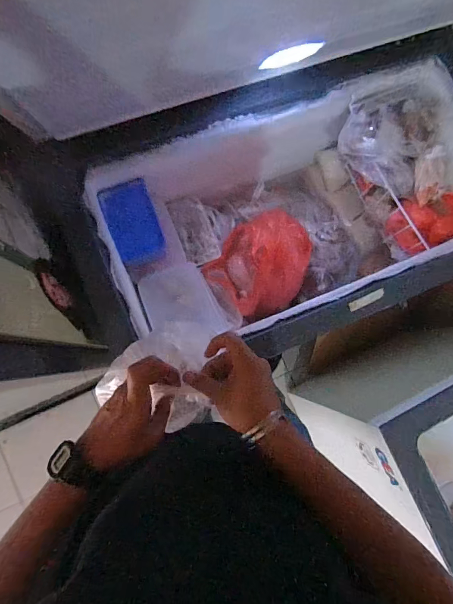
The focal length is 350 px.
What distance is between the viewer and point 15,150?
604 millimetres

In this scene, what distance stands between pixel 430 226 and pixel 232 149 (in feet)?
1.95

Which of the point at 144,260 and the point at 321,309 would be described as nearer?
the point at 321,309

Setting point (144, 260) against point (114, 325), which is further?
point (144, 260)

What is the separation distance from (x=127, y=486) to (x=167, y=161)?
78.4 centimetres

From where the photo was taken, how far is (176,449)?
0.46 metres

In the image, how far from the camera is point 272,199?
114.4cm

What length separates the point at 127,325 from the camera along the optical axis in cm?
71.2

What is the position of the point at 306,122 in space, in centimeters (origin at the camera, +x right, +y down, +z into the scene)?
(24.3, -54.4, 106.3)

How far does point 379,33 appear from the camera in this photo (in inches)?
30.54

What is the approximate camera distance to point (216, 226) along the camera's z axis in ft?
3.61

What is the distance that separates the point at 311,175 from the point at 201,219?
406 millimetres

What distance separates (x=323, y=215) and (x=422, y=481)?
2.602ft

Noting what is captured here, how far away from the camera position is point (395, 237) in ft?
3.12

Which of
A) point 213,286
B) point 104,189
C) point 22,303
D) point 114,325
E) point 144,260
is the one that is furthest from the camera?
point 213,286

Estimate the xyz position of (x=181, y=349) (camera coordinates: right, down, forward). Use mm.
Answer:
(-73, 78, 564)

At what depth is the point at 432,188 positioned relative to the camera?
2.927ft

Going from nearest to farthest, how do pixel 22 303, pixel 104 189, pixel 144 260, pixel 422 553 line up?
pixel 422 553 < pixel 22 303 < pixel 104 189 < pixel 144 260

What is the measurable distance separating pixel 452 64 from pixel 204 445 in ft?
3.42

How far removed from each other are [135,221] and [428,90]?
785 millimetres

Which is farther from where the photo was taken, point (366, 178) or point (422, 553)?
point (366, 178)

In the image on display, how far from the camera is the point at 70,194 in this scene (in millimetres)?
723

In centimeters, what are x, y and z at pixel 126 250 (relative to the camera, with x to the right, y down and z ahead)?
(-24.7, -12.6, 86.4)
